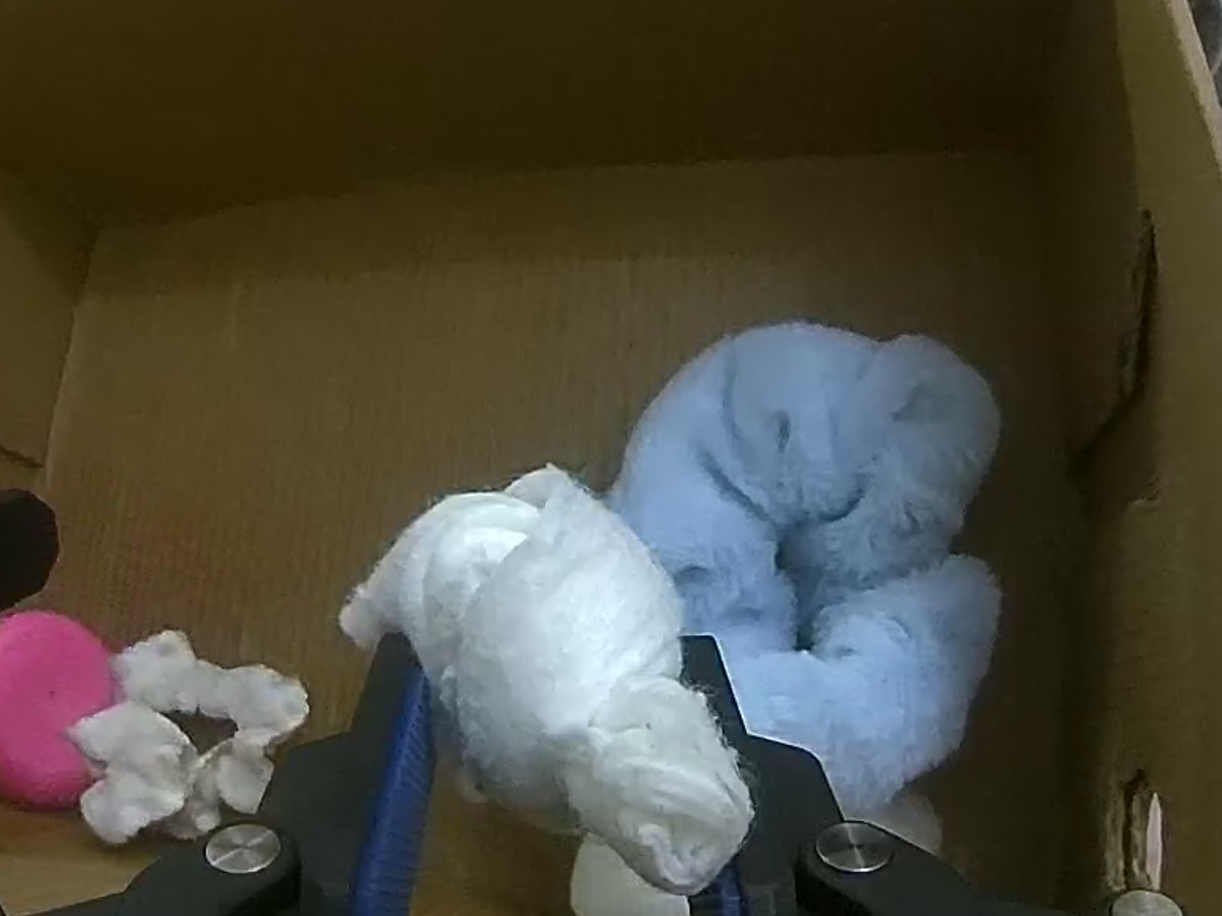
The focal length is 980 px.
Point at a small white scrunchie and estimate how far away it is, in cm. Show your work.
Position in the image: (541, 620)
Edges: (471, 778), (677, 602)
Size in pixels = √((677 - 471)² + (778 - 602)²) = 271 px
Real size ≈ 3.0 cm
Depth = focal length · real size / size in pixels = 980 · 3.0 / 271 = 10.8 cm
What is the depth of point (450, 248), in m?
0.242
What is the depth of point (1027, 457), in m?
0.182
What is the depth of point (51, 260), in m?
0.267
